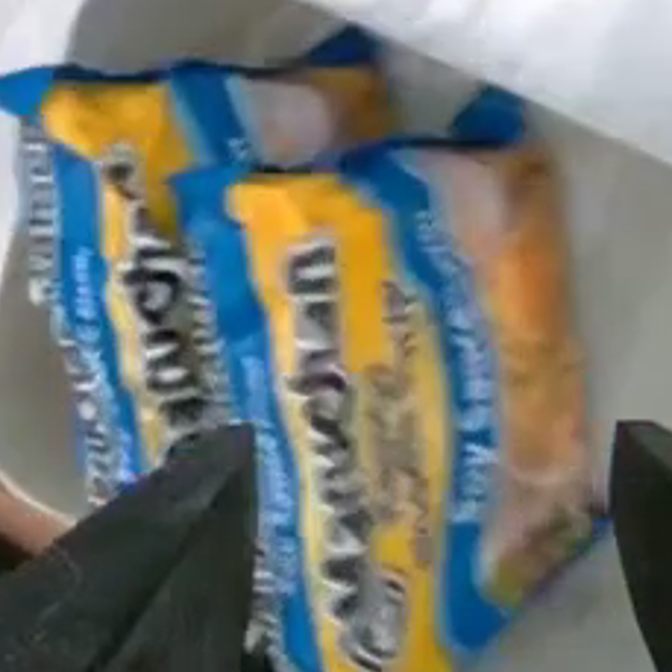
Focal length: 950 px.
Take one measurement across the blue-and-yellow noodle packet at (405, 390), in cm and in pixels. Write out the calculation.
Real size ~ 12.2 cm
Opposite edges: (360, 151), (458, 670)
Size in the image = sqrt((458 - 360)**2 + (670 - 151)**2) = 528 px
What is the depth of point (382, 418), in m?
0.203
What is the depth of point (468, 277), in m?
0.221
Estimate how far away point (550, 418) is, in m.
0.252
